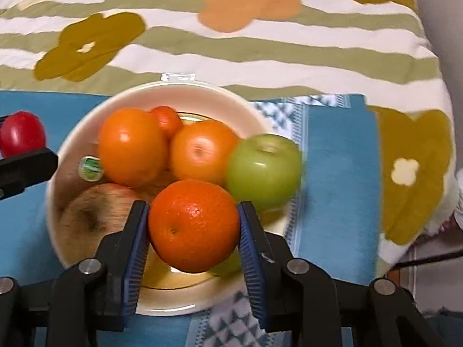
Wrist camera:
Suppose a robot must pull the teal cloth at (21,250), not push it, so it ends up further off-centre in the image. Which side of the teal cloth at (21,250) should the gripper hold, left or right?
[A] right [B] left

B

Towing the small green-and-white sticker at (89,169) and the small orange at (192,225) away from the lens together, is the small orange at (192,225) the trailing one?
[A] no [B] yes

B

Suppose the lens is sharp at the distance of the small orange at (192,225). Is the small green-and-white sticker at (89,169) blurry from being in front of the focus or behind the focus?
[A] behind the focus [B] in front of the focus

A

A point one quarter of the way from the small orange at (192,225) toward the yellowish apple at (93,212) lies on which side of the small orange at (192,225), right or left?
[A] right [B] left

B

If something were placed exactly halfway between the small orange at (192,225) and the small green-and-white sticker at (89,169), would it appear to the left of the small orange at (192,225)?
[A] yes [B] no

A

